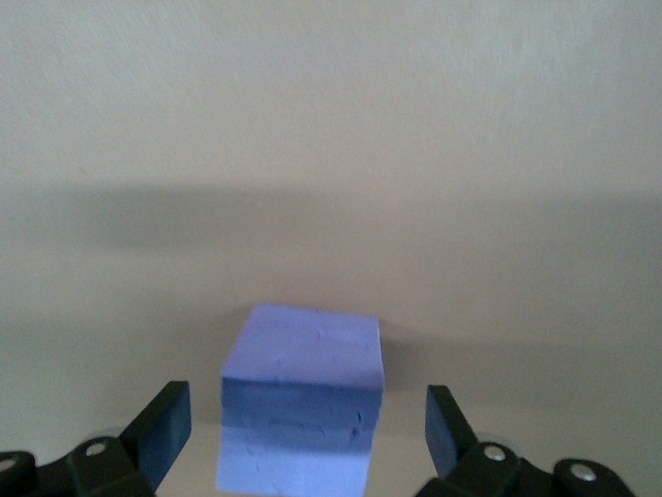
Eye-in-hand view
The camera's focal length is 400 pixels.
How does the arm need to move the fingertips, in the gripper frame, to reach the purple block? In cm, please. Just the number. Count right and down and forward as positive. (-0.1, -1.9, -1.1)
